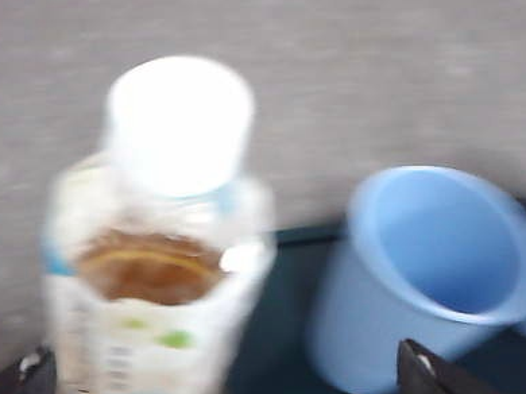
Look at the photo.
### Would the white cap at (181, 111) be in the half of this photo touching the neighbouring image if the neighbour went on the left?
yes

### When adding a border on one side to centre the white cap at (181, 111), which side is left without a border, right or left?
right

